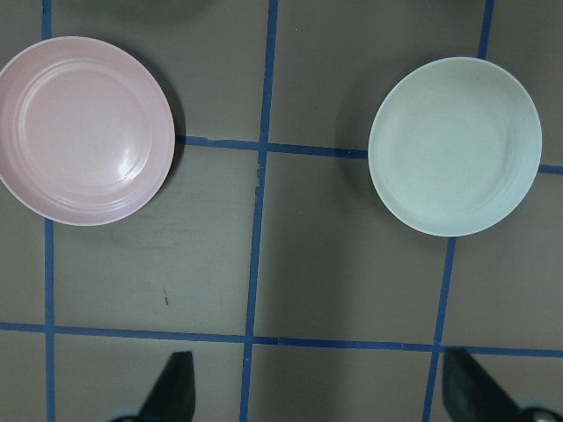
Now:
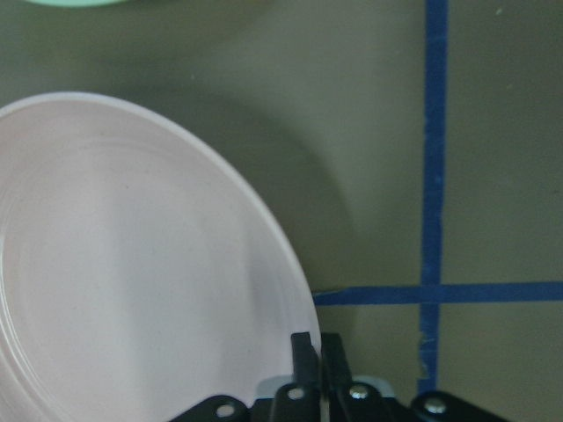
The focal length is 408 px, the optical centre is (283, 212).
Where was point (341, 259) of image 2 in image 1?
[226, 127]
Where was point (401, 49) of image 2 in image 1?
[257, 38]
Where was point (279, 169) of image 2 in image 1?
[202, 82]
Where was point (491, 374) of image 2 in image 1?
[286, 185]
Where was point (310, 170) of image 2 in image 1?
[216, 84]
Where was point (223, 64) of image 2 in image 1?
[181, 32]
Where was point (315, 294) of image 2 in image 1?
[213, 142]
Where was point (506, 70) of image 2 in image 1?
[298, 53]
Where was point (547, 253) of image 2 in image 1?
[311, 132]
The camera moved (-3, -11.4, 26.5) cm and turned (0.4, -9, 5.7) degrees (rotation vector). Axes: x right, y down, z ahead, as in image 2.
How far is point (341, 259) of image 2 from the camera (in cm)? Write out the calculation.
Match in image 1: (226, 127)
Lens distortion: small
With the camera's turn undone = (226, 127) rotated by (-0.4, 9, -5.7) degrees = (282, 134)
Shift in y = 134 - 259 = -125 px
Pixels from centre = 134 - 212 = -78 px
Depth = (focal length · move down - pixels from centre · move ahead) / shift = (408 · (-11.4) - (-78) · 26.5) / (-125) = (-4651.2 - (-2067)) / (-125) = -2584.2 / (-125) = 20.7 cm
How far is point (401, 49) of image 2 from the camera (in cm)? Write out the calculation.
Match in image 1: (257, 38)
Lens distortion: small
With the camera's turn undone = (257, 38) rotated by (-0.4, 9, -5.7) degrees = (304, 42)
Shift in x = 304 - 401 = -97 px
Pixels from centre = 304 - 283 = 21 px
Depth = (focal length · move right - pixels from centre · move ahead) / shift = (408 · (-3) - 21 · 26.5) / (-97) = (-1224 - 556.5) / (-97) = -1780.5 / (-97) = 18.4 cm
